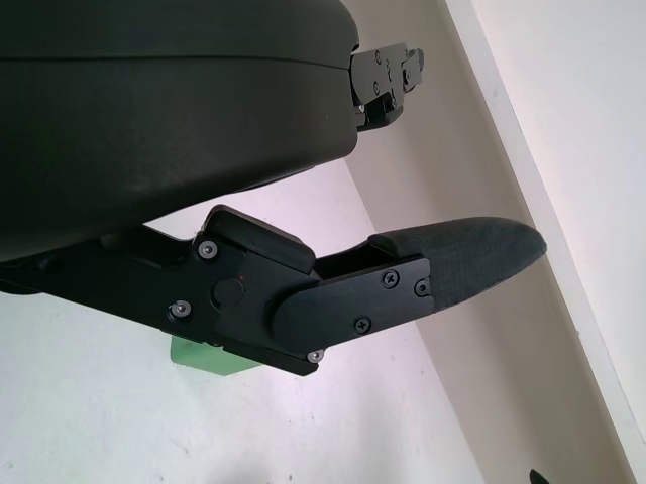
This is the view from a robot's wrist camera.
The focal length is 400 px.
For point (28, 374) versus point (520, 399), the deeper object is point (520, 399).
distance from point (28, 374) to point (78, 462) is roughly 4 cm
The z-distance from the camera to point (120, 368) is 19 cm.
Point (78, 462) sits 16 cm from the camera.
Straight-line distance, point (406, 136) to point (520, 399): 46 cm.
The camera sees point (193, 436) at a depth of 21 cm.
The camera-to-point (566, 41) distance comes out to 50 cm.
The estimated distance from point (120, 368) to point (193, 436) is 5 cm.
